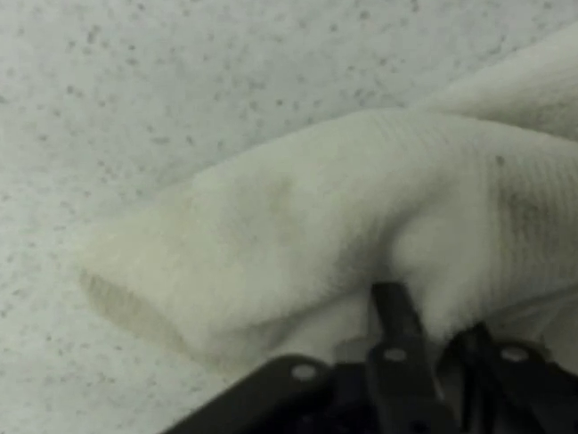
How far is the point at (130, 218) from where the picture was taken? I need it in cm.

17.9

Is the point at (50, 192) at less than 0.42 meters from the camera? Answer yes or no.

yes

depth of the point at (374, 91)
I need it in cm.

17.5

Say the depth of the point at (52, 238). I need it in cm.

19.5

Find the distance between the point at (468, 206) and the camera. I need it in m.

0.149

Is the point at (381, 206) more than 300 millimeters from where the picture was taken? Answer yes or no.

no

